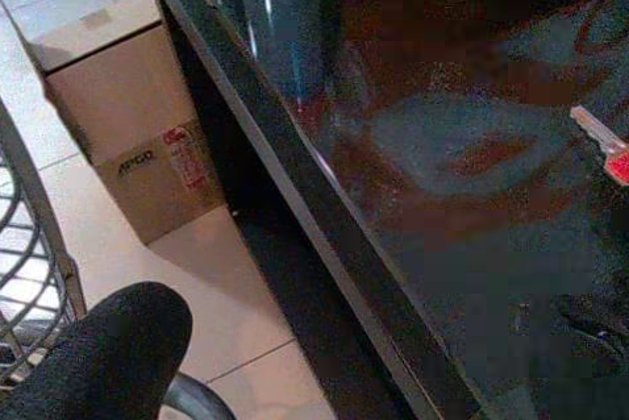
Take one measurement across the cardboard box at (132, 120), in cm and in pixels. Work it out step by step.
Actual size ~ 41.6 cm
Edge pixels: (87, 16), (178, 227)
Size in the image = sqrt((178 - 87)**2 + (227 - 16)**2) = 230 px
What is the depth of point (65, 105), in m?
0.80
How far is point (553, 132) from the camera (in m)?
0.23
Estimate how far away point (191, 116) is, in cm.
81.0
